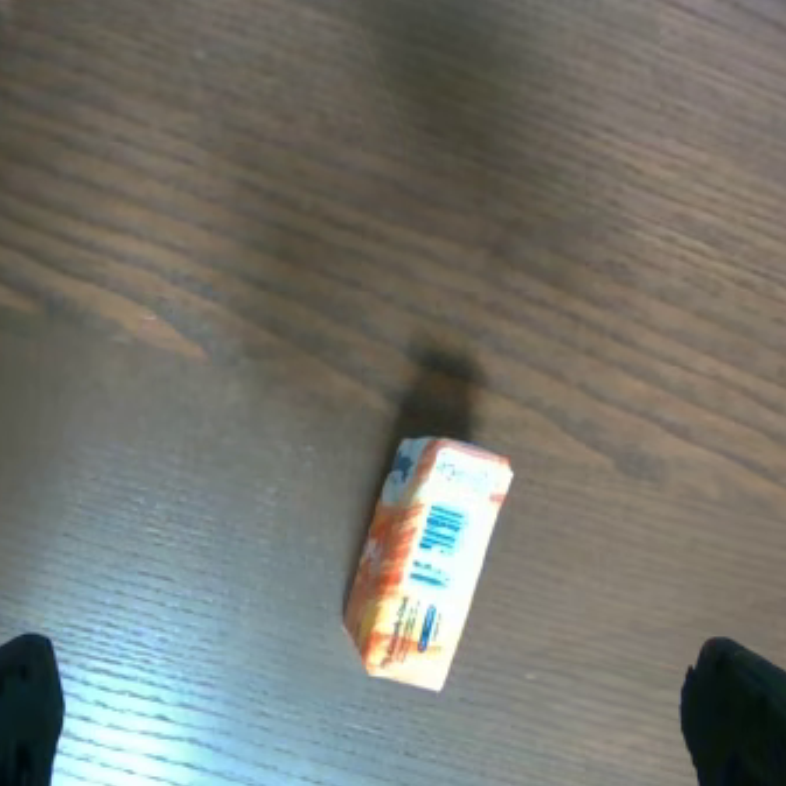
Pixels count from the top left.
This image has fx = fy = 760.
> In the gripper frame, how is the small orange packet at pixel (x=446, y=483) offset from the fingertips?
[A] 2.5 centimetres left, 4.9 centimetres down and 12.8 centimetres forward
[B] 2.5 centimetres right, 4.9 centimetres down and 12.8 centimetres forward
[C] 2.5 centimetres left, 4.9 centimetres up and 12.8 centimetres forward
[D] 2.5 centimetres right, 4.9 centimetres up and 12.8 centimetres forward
B
